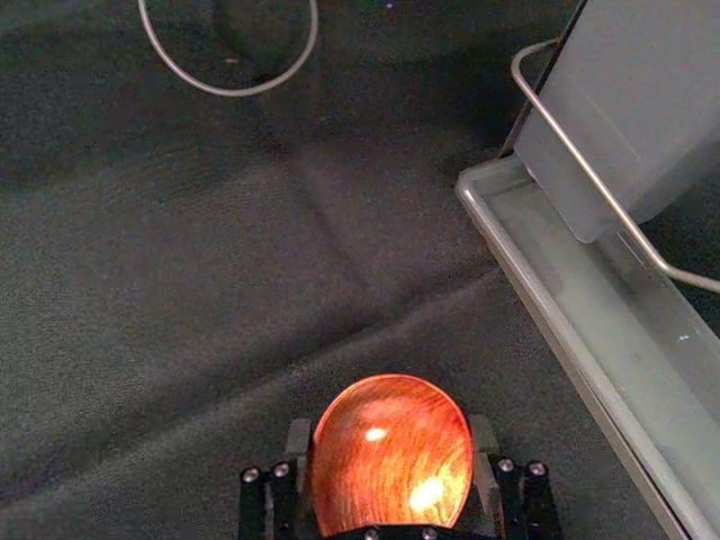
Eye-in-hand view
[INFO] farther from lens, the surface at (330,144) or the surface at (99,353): The surface at (330,144)
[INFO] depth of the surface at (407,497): 174 mm
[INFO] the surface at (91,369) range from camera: 198 mm
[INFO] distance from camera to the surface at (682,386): 199 mm
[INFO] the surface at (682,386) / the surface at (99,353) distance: 266 mm
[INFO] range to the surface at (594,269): 220 mm
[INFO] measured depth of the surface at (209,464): 186 mm
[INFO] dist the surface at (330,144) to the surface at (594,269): 157 mm
